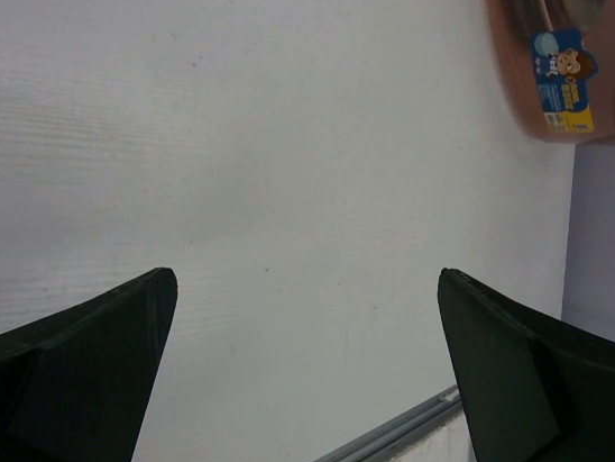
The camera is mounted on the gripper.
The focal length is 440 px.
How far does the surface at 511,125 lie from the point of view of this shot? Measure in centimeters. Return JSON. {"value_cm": 54.0}
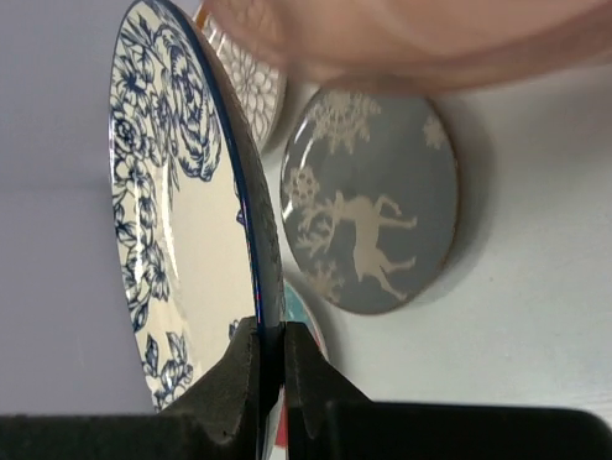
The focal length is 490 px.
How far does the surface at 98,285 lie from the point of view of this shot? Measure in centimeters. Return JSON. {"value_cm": 93.3}
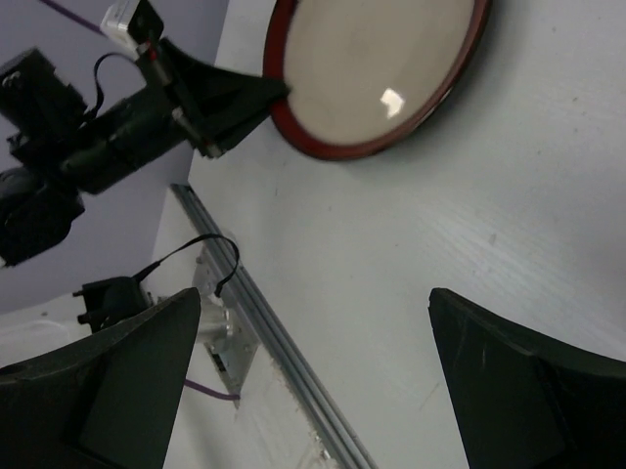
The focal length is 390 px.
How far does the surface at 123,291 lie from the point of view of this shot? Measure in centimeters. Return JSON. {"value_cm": 43.4}
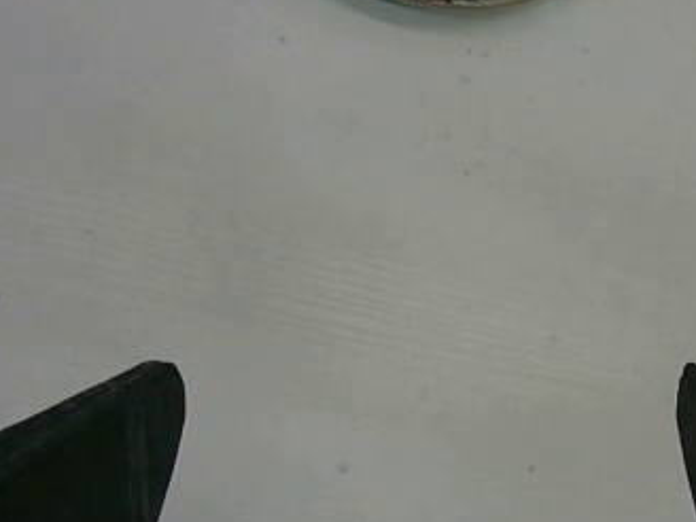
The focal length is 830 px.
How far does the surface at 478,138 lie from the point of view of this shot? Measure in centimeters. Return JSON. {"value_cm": 37.8}
